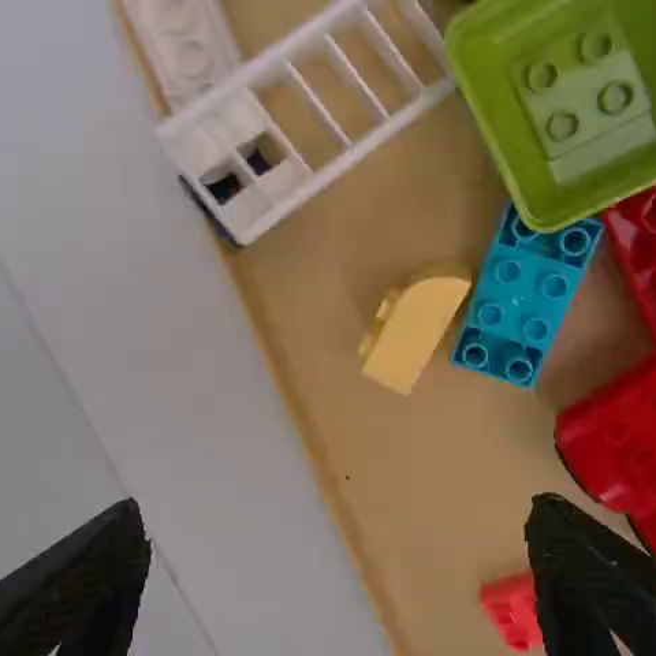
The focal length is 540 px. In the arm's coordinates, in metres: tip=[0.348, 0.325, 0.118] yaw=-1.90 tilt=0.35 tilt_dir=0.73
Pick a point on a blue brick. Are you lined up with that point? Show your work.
Blue brick: at (532, 272)
Spot straight below the gripper: (428, 347)
Gap right in the picture ~ 0.033 m
Gap up in the picture ~ 0.026 m
Picture right, in the arm's axes = (cos(yaw), sin(yaw)) = (cos(-1.90), sin(-1.90)) = (-0.323, -0.946)
Picture up, in the arm's axes = (-sin(yaw), cos(yaw)) = (0.946, -0.323)
Move = gap right * picture right + gap up * picture up = 0.033 * (-0.323, -0.946) + 0.026 * (0.946, -0.323) = (0.014, -0.040) m
Goal = tip + move = (0.348, 0.325) + (0.014, -0.040) = (0.362, 0.285) m
Length of the move = sqrt(0.014**2 + (-0.040)**2) = 0.042 m
Lined up (within 0.02 m)? 0.042 >= 0.02, so no
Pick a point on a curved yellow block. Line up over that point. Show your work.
Curved yellow block: at (416, 313)
Spot straight below the gripper: (428, 347)
Gap right in the picture ~ -0.005 m
Gap up in the picture ~ 0.012 m
Picture right, in the arm's axes = (cos(yaw), sin(yaw)) = (cos(-1.90), sin(-1.90)) = (-0.323, -0.946)
Picture up, in the arm's axes = (-sin(yaw), cos(yaw)) = (0.946, -0.323)
Move = gap right * picture right + gap up * picture up = -0.005 * (-0.323, -0.946) + 0.012 * (0.946, -0.323) = (0.013, 0.001) m
Goal = tip + move = (0.348, 0.325) + (0.013, 0.001) = (0.361, 0.326) m
Length of the move = sqrt(0.013**2 + 0.001**2) = 0.013 m
Already lined up (within 0.02 m)? 0.013 < 0.02, so yes
